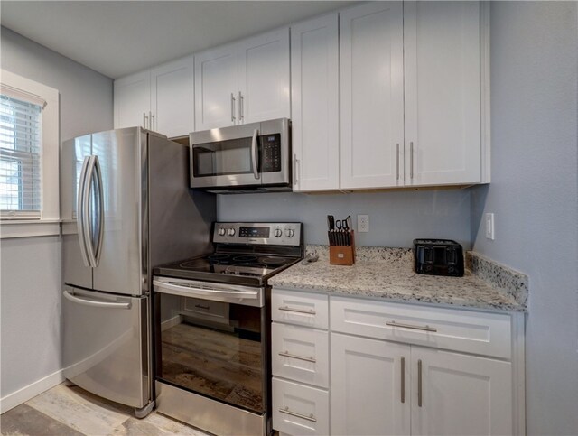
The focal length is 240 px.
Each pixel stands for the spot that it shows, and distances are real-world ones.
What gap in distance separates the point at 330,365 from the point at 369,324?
0.29 metres

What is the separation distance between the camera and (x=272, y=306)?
50.7 inches

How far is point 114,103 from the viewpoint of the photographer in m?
2.19

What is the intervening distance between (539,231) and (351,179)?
2.76ft

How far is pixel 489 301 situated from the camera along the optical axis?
951 millimetres

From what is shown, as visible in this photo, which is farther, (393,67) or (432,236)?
(432,236)

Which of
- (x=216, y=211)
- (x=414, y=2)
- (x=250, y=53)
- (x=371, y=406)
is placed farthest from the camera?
(x=216, y=211)

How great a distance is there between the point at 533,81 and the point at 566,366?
93 centimetres

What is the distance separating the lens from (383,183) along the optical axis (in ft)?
4.60

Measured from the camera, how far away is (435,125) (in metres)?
1.30

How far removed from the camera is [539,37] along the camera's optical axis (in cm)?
83

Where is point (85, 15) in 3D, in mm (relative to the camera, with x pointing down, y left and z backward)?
(-1243, 1252, -1502)

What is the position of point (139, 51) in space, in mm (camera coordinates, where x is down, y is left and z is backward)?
(-1250, 1124, -1838)

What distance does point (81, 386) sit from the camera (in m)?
1.70

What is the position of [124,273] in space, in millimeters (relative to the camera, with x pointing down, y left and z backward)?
(335, 1002, -1485)

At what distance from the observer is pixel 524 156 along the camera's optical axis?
0.93 m

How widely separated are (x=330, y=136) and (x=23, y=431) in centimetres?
250

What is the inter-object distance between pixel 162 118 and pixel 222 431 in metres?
2.18

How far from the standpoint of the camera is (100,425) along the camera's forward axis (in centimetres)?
147

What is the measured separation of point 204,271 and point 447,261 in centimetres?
134

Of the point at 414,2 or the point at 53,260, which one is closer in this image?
the point at 414,2

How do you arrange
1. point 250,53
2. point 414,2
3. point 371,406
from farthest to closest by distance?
point 250,53, point 414,2, point 371,406

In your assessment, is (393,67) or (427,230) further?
(427,230)
